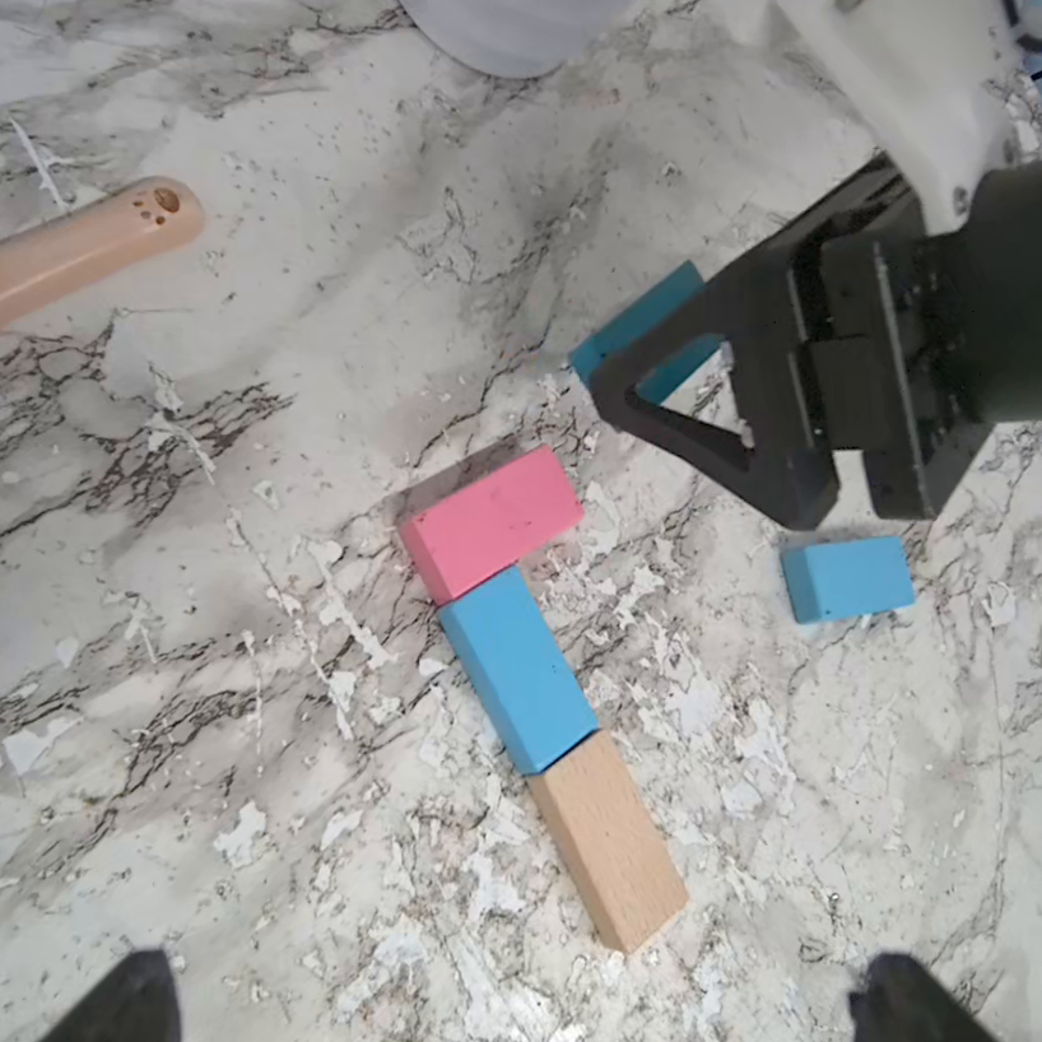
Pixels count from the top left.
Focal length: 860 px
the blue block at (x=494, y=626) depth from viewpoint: 27.8 cm
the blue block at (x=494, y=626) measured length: 5.8 cm
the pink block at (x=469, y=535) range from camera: 28.4 cm
